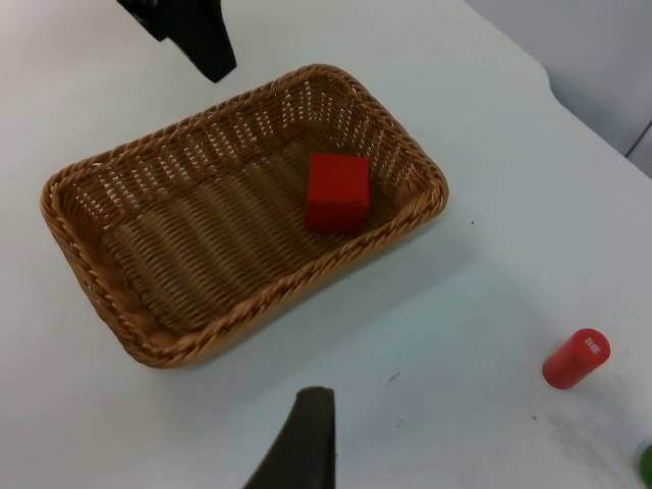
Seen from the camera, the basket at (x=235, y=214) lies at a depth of 55 centimeters.
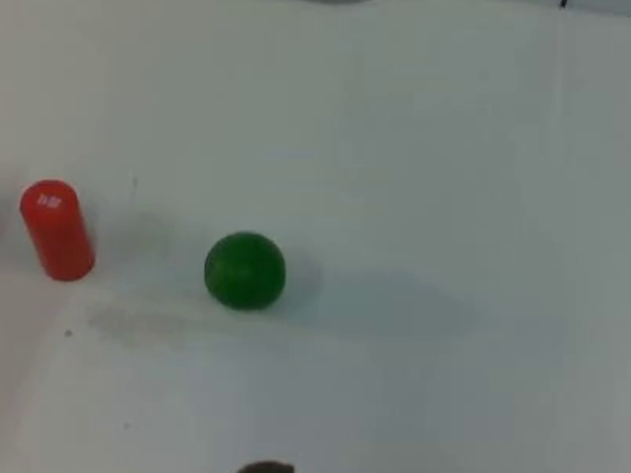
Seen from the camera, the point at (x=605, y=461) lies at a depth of 48 centimeters.
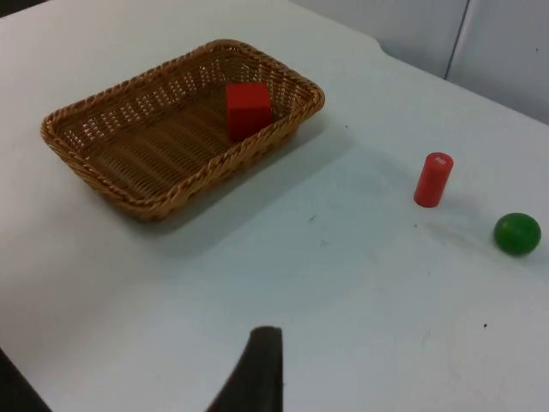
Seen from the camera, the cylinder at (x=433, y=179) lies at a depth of 56 centimeters.
